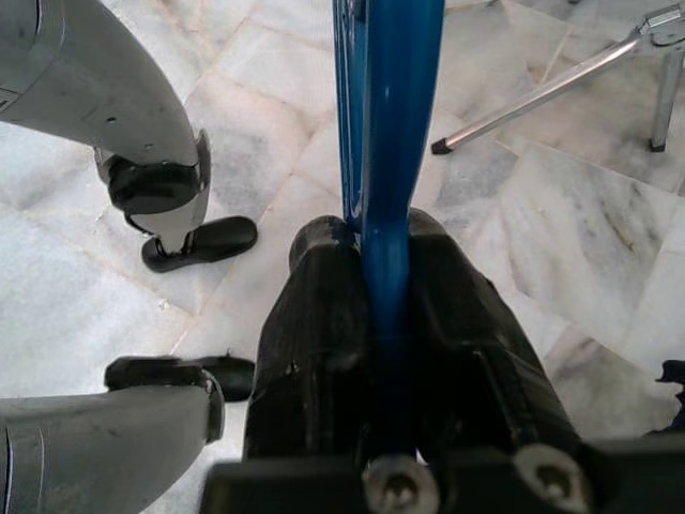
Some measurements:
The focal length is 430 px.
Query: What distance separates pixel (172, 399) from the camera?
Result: About 325 millimeters.
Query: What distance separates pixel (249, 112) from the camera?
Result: About 822 millimeters.
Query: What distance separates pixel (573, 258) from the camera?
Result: About 802 millimeters.
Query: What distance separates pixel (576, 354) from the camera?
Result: About 755 millimeters.
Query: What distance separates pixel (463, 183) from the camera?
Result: About 821 millimeters.
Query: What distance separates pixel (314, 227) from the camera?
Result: About 83 millimeters.
